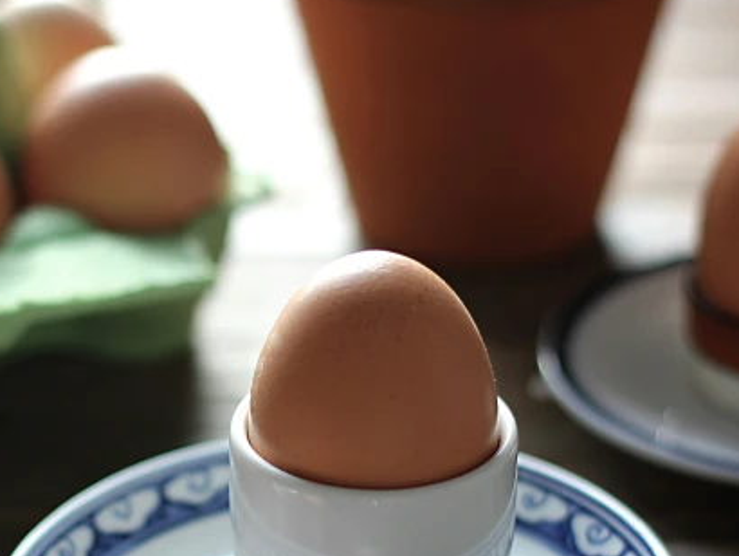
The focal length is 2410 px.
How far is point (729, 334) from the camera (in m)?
0.589
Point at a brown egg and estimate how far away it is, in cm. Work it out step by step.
Position in the image: (374, 379)
Opposite edges: (255, 376), (494, 383)
Apparent size = √((494 − 255)² + (383 − 376)²) = 239 px
True size ≈ 4.4 cm
Depth = focal length × true size / apparent size = 2410 × 4.4 / 239 = 44.4 cm
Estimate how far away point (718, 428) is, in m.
0.586
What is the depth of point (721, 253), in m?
0.587
